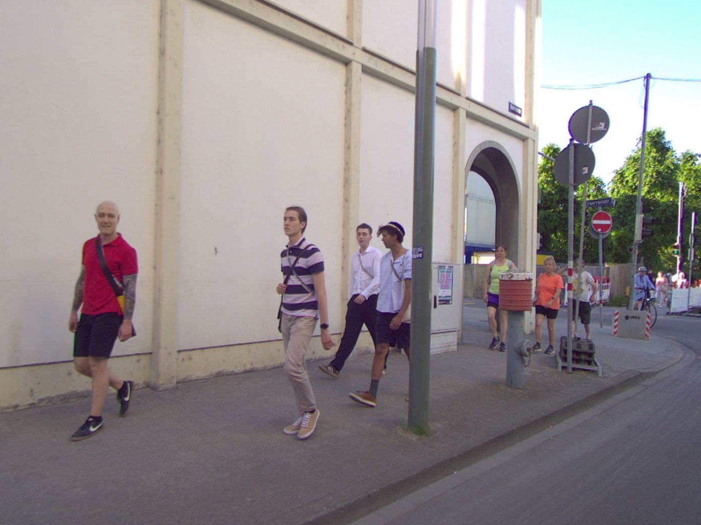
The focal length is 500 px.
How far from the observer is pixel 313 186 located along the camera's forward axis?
6707mm

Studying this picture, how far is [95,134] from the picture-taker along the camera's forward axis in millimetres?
4677

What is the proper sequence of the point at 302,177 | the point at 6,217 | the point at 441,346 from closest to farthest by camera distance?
1. the point at 6,217
2. the point at 302,177
3. the point at 441,346

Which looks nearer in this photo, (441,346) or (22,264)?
(22,264)

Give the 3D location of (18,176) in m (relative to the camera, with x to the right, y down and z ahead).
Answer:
(-2.89, -0.72, 4.22)

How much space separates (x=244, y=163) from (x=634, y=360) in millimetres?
7175

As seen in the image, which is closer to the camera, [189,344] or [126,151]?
[126,151]

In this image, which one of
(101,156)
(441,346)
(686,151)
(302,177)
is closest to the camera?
(101,156)

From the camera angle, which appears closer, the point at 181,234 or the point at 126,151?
the point at 126,151

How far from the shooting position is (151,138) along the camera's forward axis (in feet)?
16.7

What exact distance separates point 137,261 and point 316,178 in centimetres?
319

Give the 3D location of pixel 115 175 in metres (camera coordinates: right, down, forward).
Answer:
(-2.31, -0.82, 4.82)

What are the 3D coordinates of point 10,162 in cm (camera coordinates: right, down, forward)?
(-292, -83, 416)

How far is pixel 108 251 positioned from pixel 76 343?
33.0 inches

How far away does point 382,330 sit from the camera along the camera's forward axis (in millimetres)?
5194

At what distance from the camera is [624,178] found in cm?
3355

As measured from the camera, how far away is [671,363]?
8747mm

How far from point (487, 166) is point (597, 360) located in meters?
5.41

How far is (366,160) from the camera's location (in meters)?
7.46

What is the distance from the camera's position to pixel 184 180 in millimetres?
5359

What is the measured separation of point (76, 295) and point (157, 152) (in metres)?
1.73

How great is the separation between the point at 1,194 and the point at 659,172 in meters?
34.6

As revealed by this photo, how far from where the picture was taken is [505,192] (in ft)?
36.8
